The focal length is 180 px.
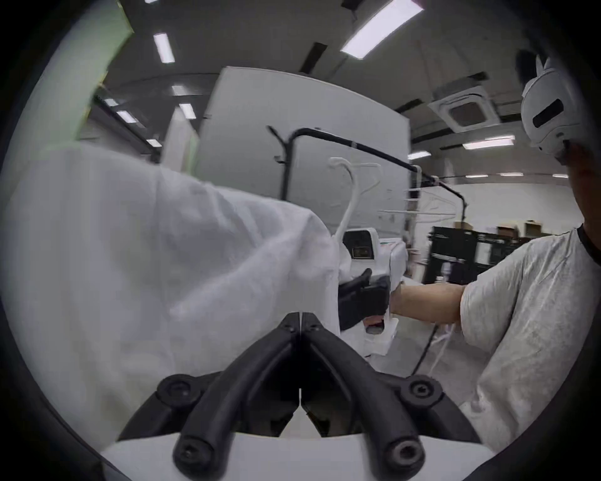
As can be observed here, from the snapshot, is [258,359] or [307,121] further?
[307,121]

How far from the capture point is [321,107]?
75.5 centimetres

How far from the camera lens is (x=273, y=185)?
78.1cm

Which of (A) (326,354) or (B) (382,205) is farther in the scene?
(B) (382,205)

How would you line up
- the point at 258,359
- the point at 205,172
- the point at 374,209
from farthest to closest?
the point at 374,209 → the point at 205,172 → the point at 258,359

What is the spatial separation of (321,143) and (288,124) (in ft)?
0.62

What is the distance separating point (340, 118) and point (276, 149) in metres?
0.40

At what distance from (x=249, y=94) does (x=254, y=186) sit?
47.7 centimetres

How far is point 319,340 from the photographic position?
0.08 m

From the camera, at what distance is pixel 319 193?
0.83 m

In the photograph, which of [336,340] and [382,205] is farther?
[382,205]

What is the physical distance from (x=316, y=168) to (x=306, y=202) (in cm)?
17.0

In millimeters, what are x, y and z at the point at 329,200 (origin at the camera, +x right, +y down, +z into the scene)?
(138, -198, 850)

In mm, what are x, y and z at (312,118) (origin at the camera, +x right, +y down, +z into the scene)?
(60, -617, 756)

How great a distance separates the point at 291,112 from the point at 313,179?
36.6 cm

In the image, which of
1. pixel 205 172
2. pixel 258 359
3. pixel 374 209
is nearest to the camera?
pixel 258 359

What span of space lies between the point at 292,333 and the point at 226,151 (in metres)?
0.81

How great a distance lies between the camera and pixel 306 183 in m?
0.81

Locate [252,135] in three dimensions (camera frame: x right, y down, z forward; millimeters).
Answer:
(-221, -483, 706)

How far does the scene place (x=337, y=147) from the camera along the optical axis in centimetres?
80.6

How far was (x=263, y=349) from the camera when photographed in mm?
71

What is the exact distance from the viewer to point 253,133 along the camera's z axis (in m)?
0.70

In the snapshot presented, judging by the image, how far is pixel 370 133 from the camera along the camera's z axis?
84.4cm
